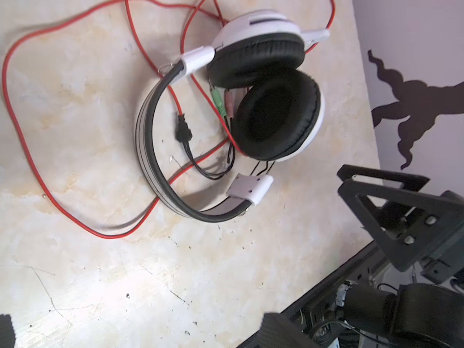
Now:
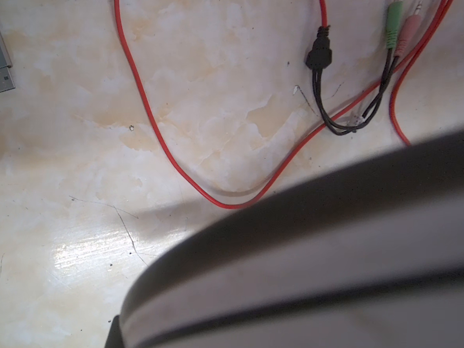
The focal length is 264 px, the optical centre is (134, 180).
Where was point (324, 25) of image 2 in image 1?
[181, 114]
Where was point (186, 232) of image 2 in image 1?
[101, 281]
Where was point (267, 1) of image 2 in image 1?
[141, 100]
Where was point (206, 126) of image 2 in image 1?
[107, 190]
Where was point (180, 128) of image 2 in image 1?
[86, 193]
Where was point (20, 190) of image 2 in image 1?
out of view
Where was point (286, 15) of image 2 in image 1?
[155, 109]
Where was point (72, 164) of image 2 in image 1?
out of view
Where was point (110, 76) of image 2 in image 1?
[23, 156]
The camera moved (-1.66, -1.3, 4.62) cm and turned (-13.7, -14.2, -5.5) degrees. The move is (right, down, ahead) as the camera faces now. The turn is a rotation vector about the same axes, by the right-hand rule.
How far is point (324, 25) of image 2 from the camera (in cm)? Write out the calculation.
Same point in image 1: (181, 114)
Lens distortion: small, but non-square pixels can throw off triangulation
Depth by eye ≈ 20.7 cm
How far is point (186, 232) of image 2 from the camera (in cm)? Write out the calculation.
Same point in image 1: (101, 281)
Lens distortion: small, but non-square pixels can throw off triangulation
Depth by eye ≈ 22.4 cm
